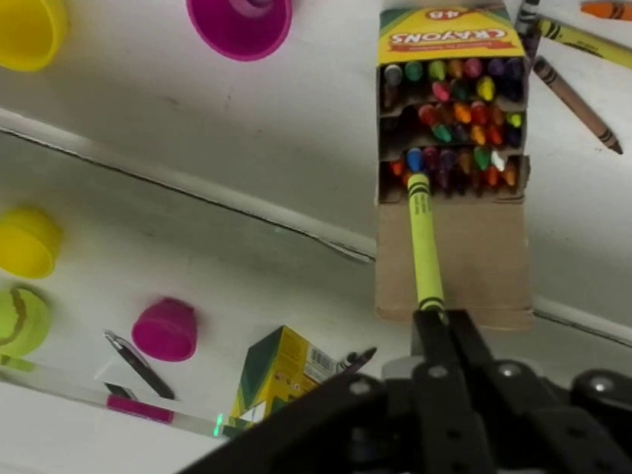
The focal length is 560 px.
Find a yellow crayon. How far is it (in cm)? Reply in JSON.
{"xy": [422, 235], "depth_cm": 20.4}
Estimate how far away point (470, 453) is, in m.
0.092
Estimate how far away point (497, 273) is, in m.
0.264
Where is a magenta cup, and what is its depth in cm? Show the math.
Position in the image: (242, 21)
Edge pixels: (194, 27), (289, 27)
Span in pixels = 289 − 194 = 95 px
True span ≈ 5.5 cm
Distance from the camera = focal length × true span / span in pixels = 560 × 5.5 / 95 = 32.4 cm
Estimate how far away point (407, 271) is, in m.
0.268
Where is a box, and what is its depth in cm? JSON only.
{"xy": [440, 32], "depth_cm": 30.0}
